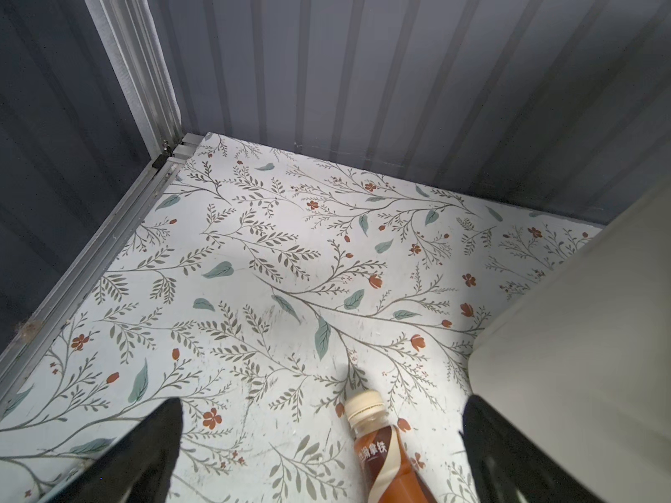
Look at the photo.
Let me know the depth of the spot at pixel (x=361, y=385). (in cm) 26.4 cm
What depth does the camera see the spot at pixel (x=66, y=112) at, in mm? 287 mm
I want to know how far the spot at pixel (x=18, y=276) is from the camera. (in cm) 26.9 cm
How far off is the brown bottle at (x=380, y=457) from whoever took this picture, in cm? 20.6 cm
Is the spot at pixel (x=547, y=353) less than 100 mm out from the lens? no
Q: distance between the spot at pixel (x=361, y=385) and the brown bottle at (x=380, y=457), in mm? 63 mm
